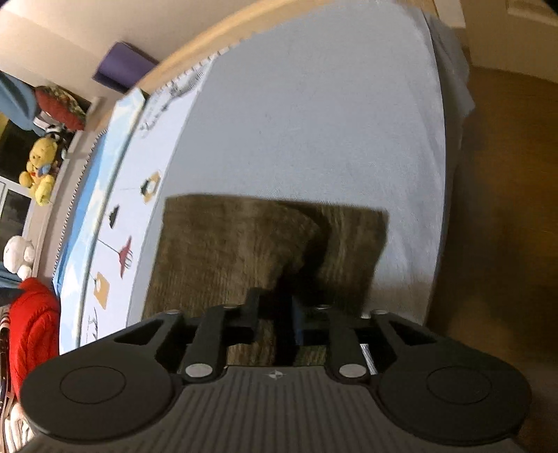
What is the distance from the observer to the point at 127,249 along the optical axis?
0.405m

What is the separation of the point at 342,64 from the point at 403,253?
0.208 meters

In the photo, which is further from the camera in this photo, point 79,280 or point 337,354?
point 79,280

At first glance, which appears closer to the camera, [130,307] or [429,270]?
[429,270]

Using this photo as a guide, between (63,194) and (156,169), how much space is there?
1.149 meters

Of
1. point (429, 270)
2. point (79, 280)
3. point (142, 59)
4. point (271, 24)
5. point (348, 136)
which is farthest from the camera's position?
point (142, 59)

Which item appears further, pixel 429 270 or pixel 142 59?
pixel 142 59

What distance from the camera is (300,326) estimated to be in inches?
3.63

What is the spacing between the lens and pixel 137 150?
537 millimetres

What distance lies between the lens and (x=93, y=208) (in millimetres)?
648

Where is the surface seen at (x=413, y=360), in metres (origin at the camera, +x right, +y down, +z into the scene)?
(0.036, 0.033, 0.058)

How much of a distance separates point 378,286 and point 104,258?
1.782 ft

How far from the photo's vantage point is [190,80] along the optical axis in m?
0.470

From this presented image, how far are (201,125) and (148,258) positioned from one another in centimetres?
21.7

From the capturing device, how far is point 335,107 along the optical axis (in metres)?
0.221

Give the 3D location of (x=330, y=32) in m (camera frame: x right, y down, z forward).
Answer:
(0.065, -0.262, 0.250)

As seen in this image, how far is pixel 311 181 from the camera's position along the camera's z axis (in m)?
0.217

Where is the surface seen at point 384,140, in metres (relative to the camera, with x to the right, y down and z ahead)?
(0.084, -0.079, 0.185)

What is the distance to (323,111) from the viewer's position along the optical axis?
22.8 cm

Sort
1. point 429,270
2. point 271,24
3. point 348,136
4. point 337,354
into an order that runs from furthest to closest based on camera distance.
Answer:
point 271,24 → point 348,136 → point 429,270 → point 337,354

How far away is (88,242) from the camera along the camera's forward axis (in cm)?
58.5

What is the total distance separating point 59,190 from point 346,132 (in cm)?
150.9

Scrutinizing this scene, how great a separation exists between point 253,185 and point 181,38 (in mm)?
1109
